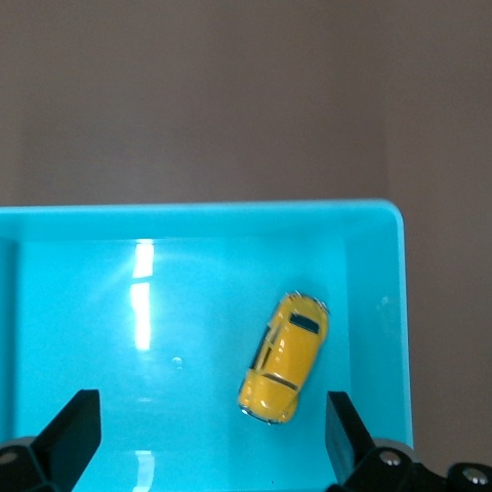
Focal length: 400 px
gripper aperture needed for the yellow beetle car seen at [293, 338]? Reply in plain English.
That'd be about 1.7 in.
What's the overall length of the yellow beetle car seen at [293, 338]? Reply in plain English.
4.1 in, roughly.
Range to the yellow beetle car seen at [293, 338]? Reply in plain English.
11.9 in, roughly.
